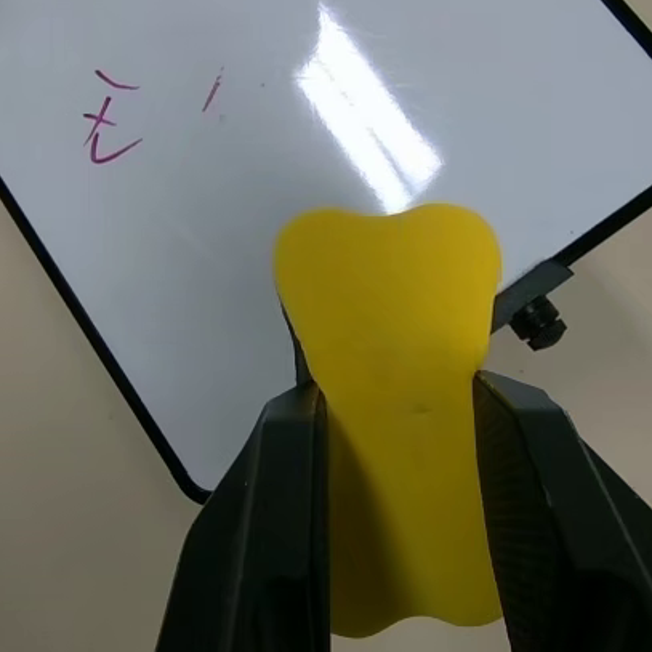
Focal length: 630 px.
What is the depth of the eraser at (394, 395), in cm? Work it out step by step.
Real size ~ 6.3 cm
Opposite edges: (384, 214), (407, 617)
Size in the image = sqrt((407 - 384)**2 + (617 - 214)**2) = 404 px
Depth = focal length * real size / size in the image = 630 * 6.3 / 404 = 9.8 cm
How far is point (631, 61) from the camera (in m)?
0.193
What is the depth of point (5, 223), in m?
0.231
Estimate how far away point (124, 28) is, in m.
0.219
